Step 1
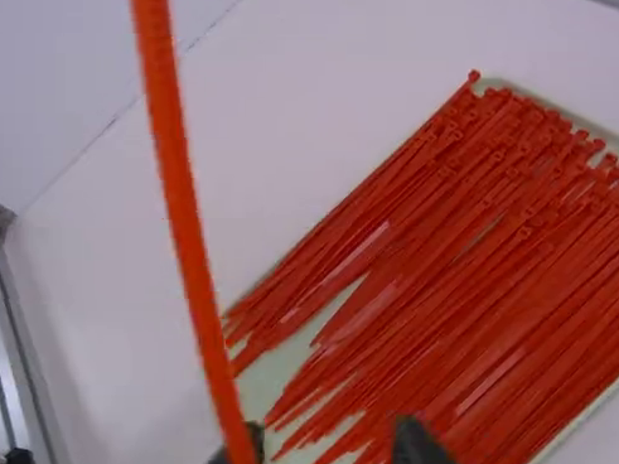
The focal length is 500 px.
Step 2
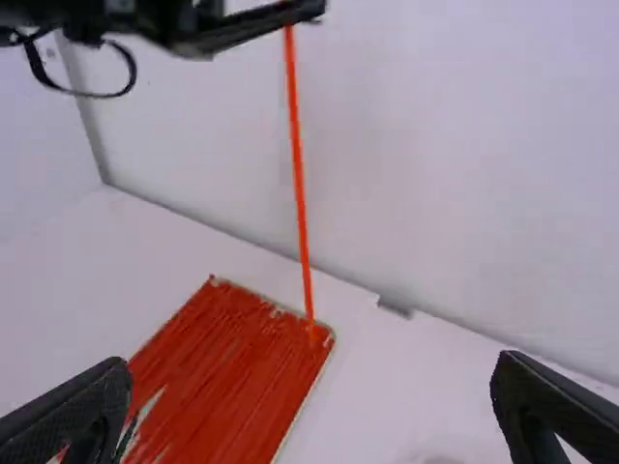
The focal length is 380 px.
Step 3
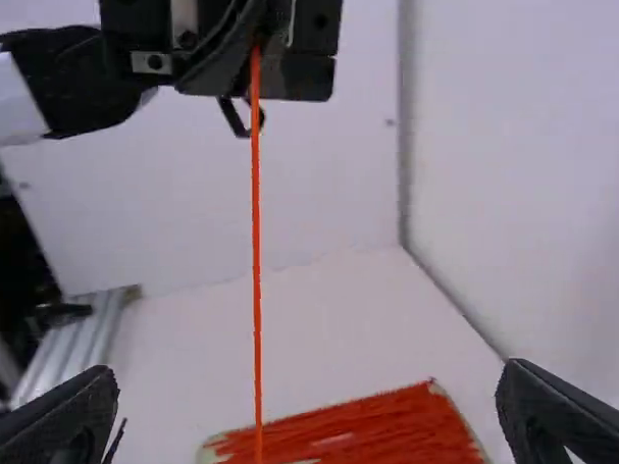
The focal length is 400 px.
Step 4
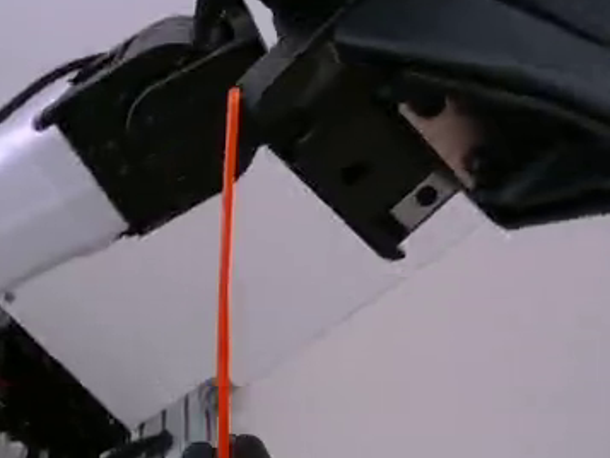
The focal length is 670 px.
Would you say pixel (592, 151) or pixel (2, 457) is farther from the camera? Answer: pixel (2, 457)
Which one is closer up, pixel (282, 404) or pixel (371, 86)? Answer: pixel (371, 86)
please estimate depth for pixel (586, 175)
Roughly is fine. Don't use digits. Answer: thirteen centimetres
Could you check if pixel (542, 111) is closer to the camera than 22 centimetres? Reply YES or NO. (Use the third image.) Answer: NO
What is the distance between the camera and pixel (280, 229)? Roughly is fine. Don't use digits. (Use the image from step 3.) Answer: ninety centimetres
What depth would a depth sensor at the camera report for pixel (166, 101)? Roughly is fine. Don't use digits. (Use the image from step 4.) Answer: twenty-two centimetres
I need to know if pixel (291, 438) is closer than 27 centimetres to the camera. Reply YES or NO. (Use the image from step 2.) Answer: NO
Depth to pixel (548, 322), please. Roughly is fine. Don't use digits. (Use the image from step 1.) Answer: thirty-three centimetres
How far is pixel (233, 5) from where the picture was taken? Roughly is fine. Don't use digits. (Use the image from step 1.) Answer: seventy-three centimetres
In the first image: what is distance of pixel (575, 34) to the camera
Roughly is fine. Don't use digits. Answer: forty-five centimetres
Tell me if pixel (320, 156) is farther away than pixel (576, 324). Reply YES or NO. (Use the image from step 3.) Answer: YES
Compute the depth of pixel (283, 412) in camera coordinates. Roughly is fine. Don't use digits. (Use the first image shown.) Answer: thirty-nine centimetres
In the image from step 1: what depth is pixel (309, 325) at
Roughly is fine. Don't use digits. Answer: forty-two centimetres
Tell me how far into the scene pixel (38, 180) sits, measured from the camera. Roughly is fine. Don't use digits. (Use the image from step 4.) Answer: twenty-three centimetres
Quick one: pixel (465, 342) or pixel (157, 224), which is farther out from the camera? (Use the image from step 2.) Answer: pixel (157, 224)
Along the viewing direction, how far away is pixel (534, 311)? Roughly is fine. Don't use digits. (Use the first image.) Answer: thirty-four centimetres
